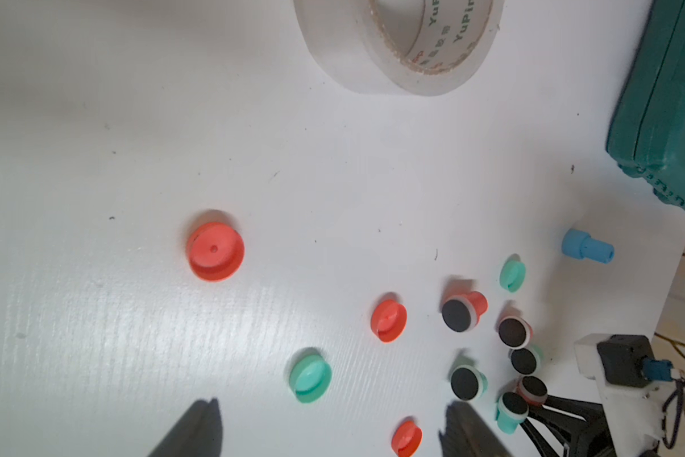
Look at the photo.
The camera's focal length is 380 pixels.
Which way in the image should the red round cap @ (215, 247) be dragged so it ends up nearer the tape roll, left or right?
A) left
B) right
B)
If you spun the picture half a turn, which of the tape roll or the red round cap @ (215, 247) would sit higher in the frame?
A) the red round cap
B) the tape roll
A)
If the red round cap @ (215, 247) were pulled directly toward the tape roll, would it move to the left or right in the image?
A) left
B) right
B)
